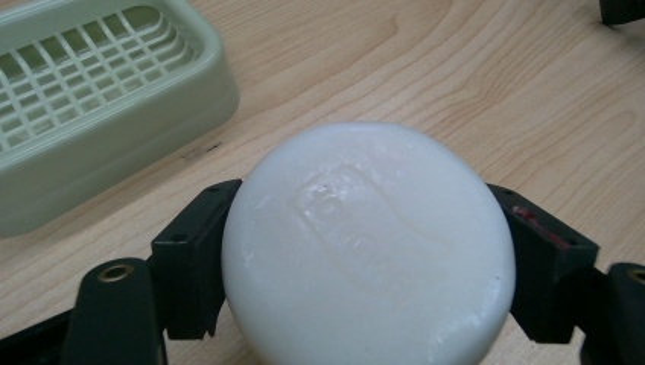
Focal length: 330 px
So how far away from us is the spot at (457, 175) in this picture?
Around 0.075 metres.
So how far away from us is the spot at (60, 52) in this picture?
Around 0.156 metres.
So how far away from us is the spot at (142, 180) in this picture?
Around 0.145 metres.
